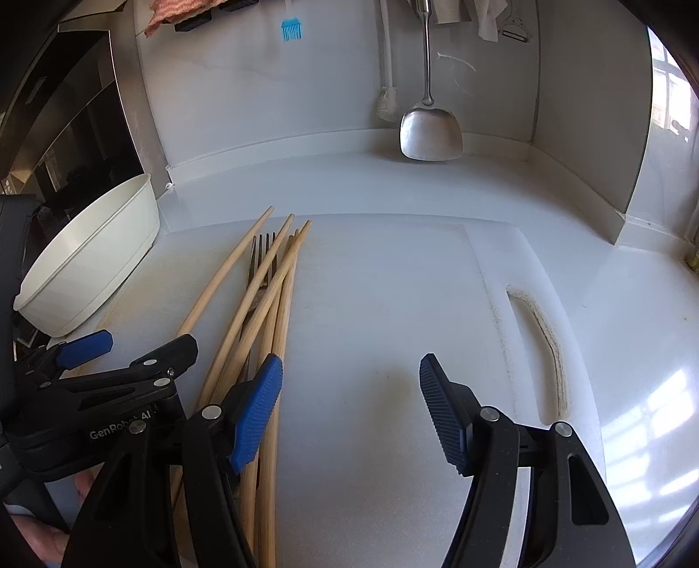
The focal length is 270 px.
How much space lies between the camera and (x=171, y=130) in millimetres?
380

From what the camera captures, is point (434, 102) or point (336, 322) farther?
point (434, 102)

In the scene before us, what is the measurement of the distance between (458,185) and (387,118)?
18.6 centimetres

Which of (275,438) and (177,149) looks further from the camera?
(177,149)

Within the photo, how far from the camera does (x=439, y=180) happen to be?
310 millimetres

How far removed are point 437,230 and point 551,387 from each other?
0.153 m

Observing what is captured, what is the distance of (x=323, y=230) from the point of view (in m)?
0.224

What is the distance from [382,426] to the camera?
114 mm

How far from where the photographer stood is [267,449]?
10.2 centimetres

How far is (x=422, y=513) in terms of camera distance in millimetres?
84

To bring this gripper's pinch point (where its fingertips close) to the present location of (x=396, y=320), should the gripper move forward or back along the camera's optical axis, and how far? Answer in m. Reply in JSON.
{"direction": "forward", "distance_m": 0.026}

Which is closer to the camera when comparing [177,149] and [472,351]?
[472,351]

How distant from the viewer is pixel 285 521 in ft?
0.275

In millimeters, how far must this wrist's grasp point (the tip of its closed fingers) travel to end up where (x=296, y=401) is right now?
32

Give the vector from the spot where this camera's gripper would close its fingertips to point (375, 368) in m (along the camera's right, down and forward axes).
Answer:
(0.011, 0.000, 0.005)

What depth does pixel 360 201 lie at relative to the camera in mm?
276

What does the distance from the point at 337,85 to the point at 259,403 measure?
468 mm

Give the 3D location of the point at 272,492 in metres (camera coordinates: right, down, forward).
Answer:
(-0.033, 0.083, 0.089)

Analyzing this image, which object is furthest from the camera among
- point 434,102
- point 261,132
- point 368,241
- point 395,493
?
point 261,132

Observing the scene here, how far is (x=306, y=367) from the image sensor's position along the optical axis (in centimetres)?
13.8

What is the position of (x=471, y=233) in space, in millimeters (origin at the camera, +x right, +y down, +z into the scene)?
(102, -55, 208)

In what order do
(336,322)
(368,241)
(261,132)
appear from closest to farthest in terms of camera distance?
1. (336,322)
2. (368,241)
3. (261,132)

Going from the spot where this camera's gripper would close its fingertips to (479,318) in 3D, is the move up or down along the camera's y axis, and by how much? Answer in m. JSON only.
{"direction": "up", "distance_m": 0.024}

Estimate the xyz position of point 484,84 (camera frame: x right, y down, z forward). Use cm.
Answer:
(22.8, -36.6, 30.9)

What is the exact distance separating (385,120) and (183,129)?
0.397 meters

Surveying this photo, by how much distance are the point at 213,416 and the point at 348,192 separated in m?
0.278

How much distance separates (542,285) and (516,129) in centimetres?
39.7
